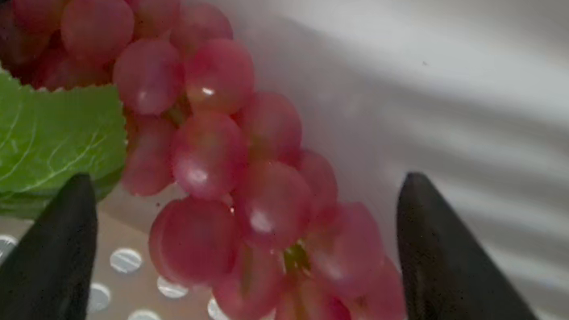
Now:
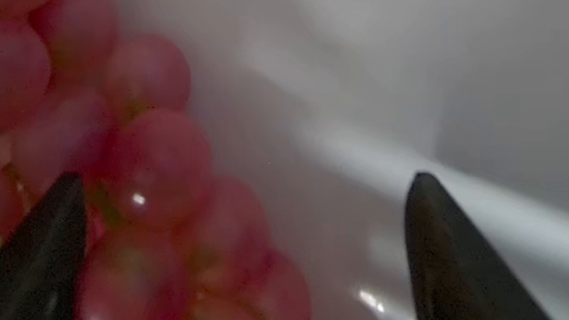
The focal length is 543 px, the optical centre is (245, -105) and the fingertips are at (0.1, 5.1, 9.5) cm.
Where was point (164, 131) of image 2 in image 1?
[220, 50]
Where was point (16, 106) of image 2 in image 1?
[116, 41]
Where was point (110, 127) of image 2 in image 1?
[179, 60]
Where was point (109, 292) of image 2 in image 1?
[196, 150]
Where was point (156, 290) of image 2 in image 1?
[227, 151]
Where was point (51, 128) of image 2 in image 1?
[140, 60]
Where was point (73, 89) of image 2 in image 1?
[152, 37]
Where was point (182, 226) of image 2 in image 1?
[240, 112]
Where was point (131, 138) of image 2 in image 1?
[197, 55]
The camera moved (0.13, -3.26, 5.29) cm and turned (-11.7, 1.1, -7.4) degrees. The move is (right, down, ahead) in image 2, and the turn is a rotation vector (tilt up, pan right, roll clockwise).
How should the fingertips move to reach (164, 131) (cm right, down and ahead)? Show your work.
In image 1: (220, 50)
Lens distortion: small
Without the rotation = (220, 50) rotated by (11.7, -1.1, 7.4) degrees = (199, -69)
Disparity in y = -69 - 131 = -200 px
Pixels from centre = -69 - (-105) = 36 px
Depth = (focal length * move down - pixels from centre * move ahead) / disparity = (543 * (-3.26) - 36 * 5.29) / (-200) = (-1770.18 - 190.44) / (-200) = -1960.62 / (-200) = 9.8 cm
Right of the camera ≈ -1.5 cm
Down from the camera ≈ 4.0 cm
From the fingertips = (right, down, depth) - fingertips = (-1.5, 4.0, 9.8) - (0.1, 5.1, 9.5) = (-1.6, -1.1, 0.3) cm
Between the fingers? maybe
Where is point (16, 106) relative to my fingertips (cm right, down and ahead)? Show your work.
In image 1: (116, 41)
Lens distortion: small
Without the rotation = (116, 41) rotated by (11.7, -1.1, 7.4) degrees = (99, -90)
Disparity in y = -90 - 106 = -196 px
Pixels from centre = -90 - (-105) = 15 px
Depth = (focal length * move down - pixels from centre * move ahead) / disparity = (543 * (-3.26) - 15 * 5.29) / (-196) = (-1770.18 - 79.35) / (-196) = -1849.53 / (-196) = 9.4 cm
Right of the camera ≈ -4.0 cm
Down from the camera ≈ 3.4 cm
From the fingertips = (right, down, depth) - fingertips = (-4.0, 3.4, 9.4) - (0.1, 5.1, 9.5) = (-4.1, -1.7, -0.1) cm
Between the fingers? maybe
